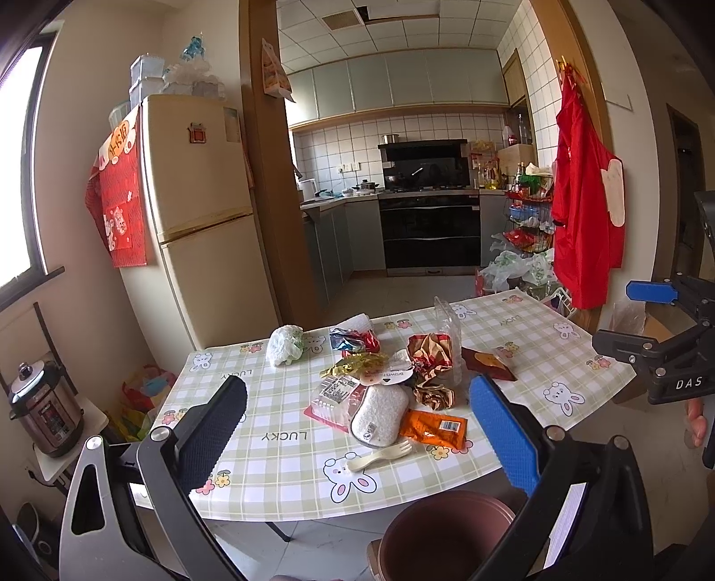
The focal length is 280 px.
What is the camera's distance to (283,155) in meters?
1.18

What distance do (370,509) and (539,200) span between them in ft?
6.29

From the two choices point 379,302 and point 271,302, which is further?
point 379,302

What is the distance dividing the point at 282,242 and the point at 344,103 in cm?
191.9

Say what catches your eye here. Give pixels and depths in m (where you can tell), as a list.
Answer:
- cream plastic spork [380,455]: 0.410 m
- checked tablecloth [277,447]: 0.454 m
- clear plastic box [449,333]
- red apron [586,214]: 0.766 m
- dark red packet [486,363]: 0.516 m
- white oval sponge-like pack [380,413]: 0.472 m

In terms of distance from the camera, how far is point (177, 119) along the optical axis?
0.61 metres

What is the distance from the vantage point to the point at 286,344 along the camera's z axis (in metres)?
0.69

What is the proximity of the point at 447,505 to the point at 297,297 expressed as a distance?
115.3cm

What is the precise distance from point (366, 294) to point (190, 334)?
1634 mm

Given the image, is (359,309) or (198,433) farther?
(359,309)

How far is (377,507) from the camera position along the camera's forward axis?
1.072 ft

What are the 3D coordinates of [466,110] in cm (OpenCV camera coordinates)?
(110.8, -186.8, 212.7)

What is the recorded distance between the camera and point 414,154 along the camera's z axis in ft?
8.07

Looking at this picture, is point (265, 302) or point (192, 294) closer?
point (192, 294)

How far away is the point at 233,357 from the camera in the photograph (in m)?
0.76

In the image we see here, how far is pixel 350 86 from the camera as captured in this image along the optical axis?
2.11m

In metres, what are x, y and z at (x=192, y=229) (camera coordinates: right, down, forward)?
(-0.534, -0.222, 0.770)

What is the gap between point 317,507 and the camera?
33.3cm
